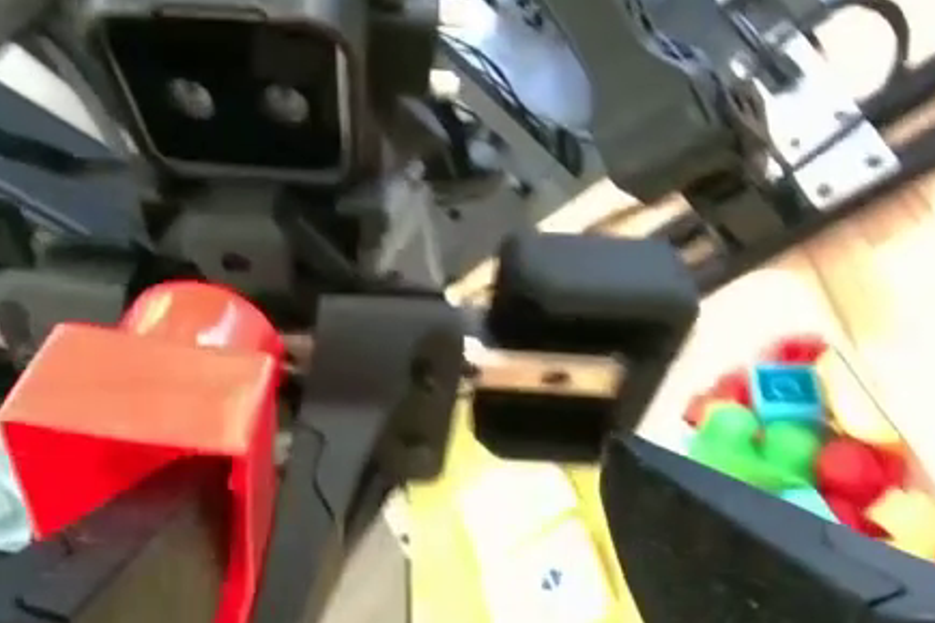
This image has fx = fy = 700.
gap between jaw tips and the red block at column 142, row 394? Estimated at 1.8 inches.
